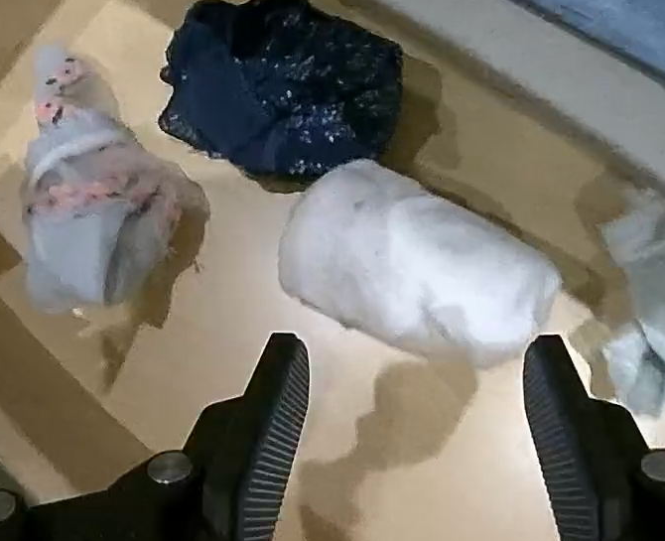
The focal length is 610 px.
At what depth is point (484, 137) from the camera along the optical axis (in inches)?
9.56

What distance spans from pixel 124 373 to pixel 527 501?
17.6 centimetres

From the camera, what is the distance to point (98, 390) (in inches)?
10.07

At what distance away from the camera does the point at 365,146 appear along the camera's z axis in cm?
22.9

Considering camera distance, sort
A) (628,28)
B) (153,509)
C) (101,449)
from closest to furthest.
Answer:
(153,509) < (628,28) < (101,449)

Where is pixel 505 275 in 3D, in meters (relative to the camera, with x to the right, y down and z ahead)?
(0.053, 0.002, 0.183)

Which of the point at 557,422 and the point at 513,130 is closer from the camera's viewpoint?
the point at 557,422

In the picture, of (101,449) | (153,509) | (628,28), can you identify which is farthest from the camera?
(101,449)

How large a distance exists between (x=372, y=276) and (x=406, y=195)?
0.029 meters

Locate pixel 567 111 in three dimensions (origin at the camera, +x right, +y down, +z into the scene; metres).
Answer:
(0.046, -0.031, 0.111)

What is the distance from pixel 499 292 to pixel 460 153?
82 mm

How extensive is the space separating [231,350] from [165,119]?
10.1cm

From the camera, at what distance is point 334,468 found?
24.0cm

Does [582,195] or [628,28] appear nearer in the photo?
[628,28]

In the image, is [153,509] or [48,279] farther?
[48,279]

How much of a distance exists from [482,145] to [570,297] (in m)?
0.072

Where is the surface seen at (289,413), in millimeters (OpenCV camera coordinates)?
(-8, 25, 103)

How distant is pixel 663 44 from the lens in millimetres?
103

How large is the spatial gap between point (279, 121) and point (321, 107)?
0.017 meters

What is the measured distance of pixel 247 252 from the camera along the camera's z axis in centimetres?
25.4

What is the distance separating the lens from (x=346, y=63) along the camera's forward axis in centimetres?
22.0

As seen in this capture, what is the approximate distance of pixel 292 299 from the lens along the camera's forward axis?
0.249m

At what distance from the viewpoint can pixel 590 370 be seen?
0.746 ft
